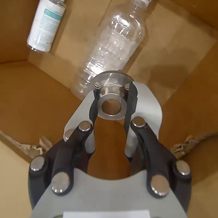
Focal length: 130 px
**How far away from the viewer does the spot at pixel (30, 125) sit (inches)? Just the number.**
6.7

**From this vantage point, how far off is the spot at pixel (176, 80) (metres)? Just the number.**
0.204

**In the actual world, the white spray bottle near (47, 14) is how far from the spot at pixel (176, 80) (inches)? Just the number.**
9.1

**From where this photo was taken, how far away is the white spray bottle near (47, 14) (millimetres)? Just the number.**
191

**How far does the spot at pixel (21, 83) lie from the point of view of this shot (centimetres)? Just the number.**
21.5

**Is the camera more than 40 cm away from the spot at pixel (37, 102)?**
No

